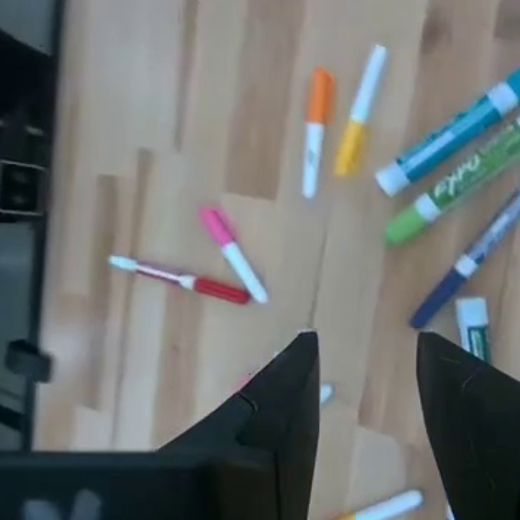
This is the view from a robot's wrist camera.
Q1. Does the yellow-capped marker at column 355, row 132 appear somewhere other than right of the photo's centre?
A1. No

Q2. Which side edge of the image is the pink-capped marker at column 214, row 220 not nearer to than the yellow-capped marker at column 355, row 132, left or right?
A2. Right

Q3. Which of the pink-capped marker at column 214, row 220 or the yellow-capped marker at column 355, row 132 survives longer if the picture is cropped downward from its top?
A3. The pink-capped marker

